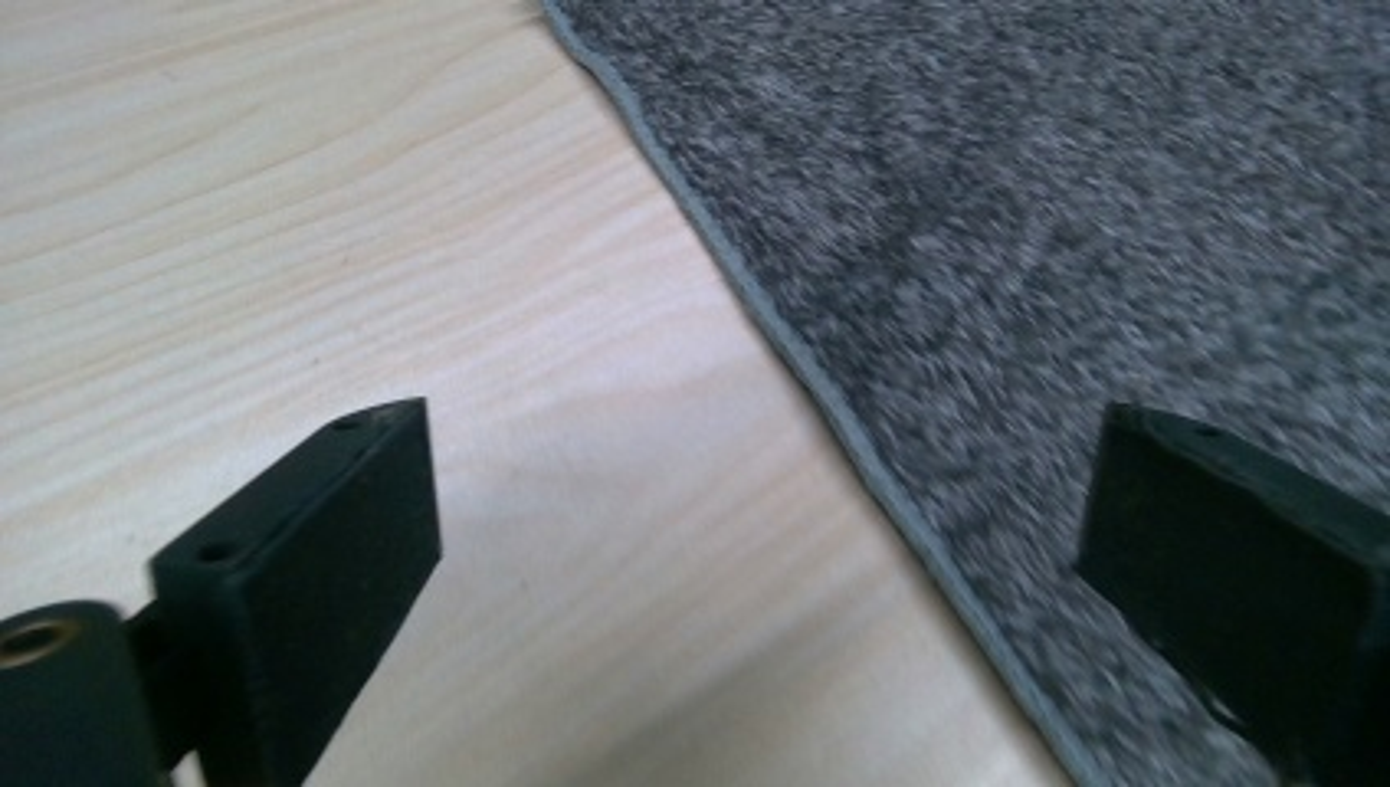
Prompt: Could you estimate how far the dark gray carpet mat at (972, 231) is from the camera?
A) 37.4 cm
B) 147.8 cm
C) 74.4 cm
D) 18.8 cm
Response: D

